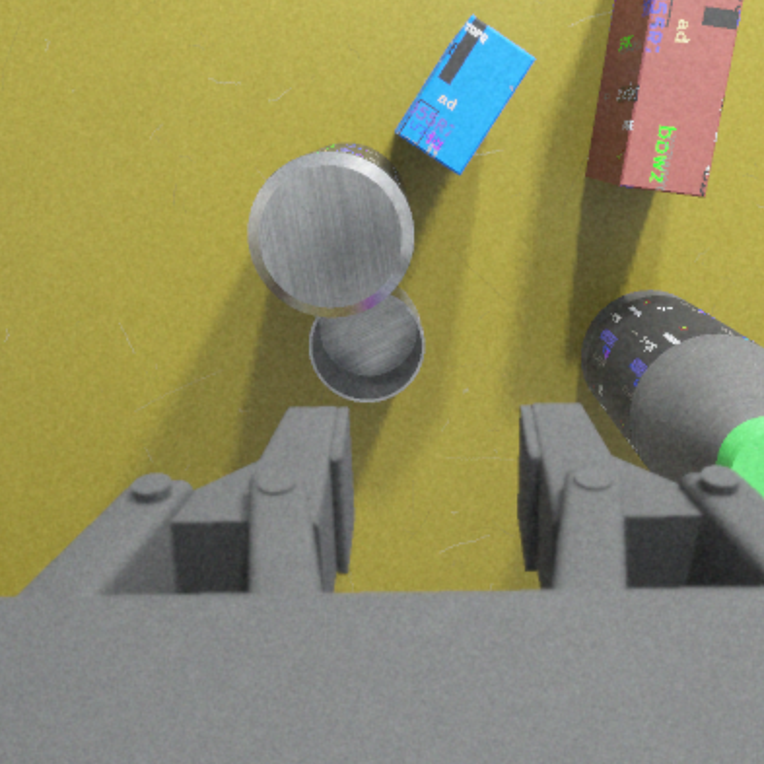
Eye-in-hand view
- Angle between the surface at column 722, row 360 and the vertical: 29°
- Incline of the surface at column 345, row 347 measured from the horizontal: 0°
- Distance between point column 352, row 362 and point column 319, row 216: 0.149 m
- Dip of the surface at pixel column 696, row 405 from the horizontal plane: 61°
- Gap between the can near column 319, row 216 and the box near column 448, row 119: 0.012 m
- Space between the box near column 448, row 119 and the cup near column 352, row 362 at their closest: 0.057 m
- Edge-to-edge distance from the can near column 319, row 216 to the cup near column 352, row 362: 0.006 m
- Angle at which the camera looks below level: 75°
